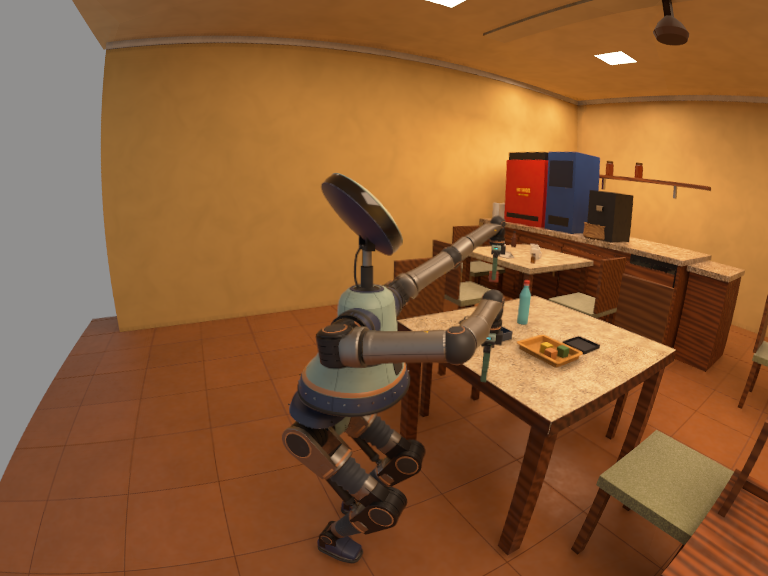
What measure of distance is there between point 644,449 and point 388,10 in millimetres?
3640

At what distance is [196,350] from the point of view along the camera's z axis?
125.14 inches

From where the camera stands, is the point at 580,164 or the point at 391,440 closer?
the point at 391,440

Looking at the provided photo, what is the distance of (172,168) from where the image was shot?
3.342 m

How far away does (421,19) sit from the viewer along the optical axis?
9.956 ft

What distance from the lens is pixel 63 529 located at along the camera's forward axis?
3.740 ft

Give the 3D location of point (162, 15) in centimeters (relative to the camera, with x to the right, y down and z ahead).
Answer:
(-191.0, -235.0, 241.7)

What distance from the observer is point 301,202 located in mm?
4041

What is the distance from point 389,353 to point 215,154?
345.4 centimetres

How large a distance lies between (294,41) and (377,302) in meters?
3.694

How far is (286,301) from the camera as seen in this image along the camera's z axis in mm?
4242

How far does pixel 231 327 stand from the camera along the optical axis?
3.741 metres

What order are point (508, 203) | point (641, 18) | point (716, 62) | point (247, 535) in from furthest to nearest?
point (508, 203) → point (716, 62) → point (641, 18) → point (247, 535)

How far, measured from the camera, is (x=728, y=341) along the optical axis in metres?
3.233

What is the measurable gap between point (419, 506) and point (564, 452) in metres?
0.924

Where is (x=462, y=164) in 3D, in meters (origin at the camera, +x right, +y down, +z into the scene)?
(1.015, -1.598, 4.825)

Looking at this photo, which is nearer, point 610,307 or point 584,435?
point 584,435

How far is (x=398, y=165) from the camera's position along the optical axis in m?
4.433

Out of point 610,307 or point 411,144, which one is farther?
point 411,144

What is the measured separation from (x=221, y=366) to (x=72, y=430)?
4.324 ft

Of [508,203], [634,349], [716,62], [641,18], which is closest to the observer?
[634,349]

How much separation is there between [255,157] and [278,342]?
73.91 inches

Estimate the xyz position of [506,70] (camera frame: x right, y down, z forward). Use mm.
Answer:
(1620, -2876, 4454)
